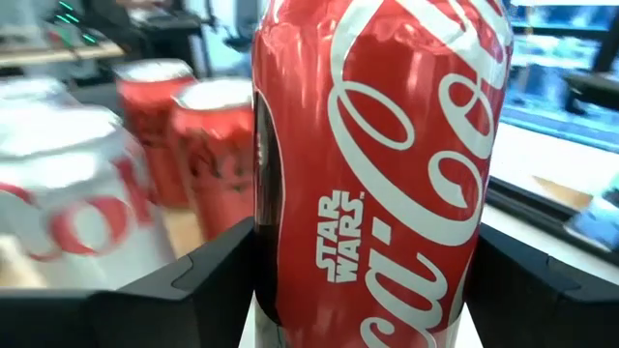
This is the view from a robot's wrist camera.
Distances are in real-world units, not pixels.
1. Next, the distance between the spot at pixel [460, 187] and the spot at pixel [313, 214]. Answer in a sentence.
The actual distance between the spot at pixel [460, 187] and the spot at pixel [313, 214] is close to 3.3 cm.
2. How far from the camera would you say the spot at pixel [250, 101] is? Tell me briefly.
The spot at pixel [250, 101] sits 18.6 cm from the camera.
3. Report the depth value at the spot at pixel [579, 221]. Answer in a sentence.
In this image, the depth of the spot at pixel [579, 221] is roughly 47.2 cm.
4. What is the true 3D distance from the spot at pixel [322, 232] to the spot at pixel [244, 159]? Answer in a sentence.
The direct distance between the spot at pixel [322, 232] and the spot at pixel [244, 159] works out to 12.8 cm.
5. camera to the spot at pixel [460, 187] distance pls
Use a full sentence.
The distance between the camera and the spot at pixel [460, 187] comes out to 6.8 cm.
6. How far away does the spot at pixel [313, 214] sit from the point where this was shot? Answer in a sentence.
The spot at pixel [313, 214] is at a depth of 7.0 cm.
7. closest to cam between the spot at pixel [244, 159] and the spot at pixel [132, 224]? Answer in a sentence.
Of the spot at pixel [132, 224] and the spot at pixel [244, 159], the one nearer the lens is the spot at pixel [132, 224].
